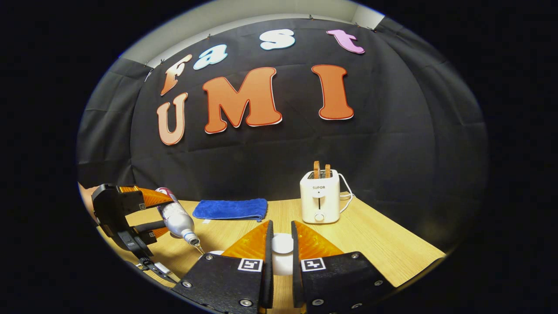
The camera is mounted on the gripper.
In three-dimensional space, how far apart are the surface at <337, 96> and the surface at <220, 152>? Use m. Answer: 0.594 meters
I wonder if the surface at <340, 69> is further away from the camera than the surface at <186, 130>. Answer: nope
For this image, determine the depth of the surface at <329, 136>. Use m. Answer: 0.553 meters
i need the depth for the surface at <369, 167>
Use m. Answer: 0.552 meters
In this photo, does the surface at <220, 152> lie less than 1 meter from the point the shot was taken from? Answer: yep
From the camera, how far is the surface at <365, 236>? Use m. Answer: 0.263 meters
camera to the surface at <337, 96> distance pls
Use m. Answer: 0.496 meters
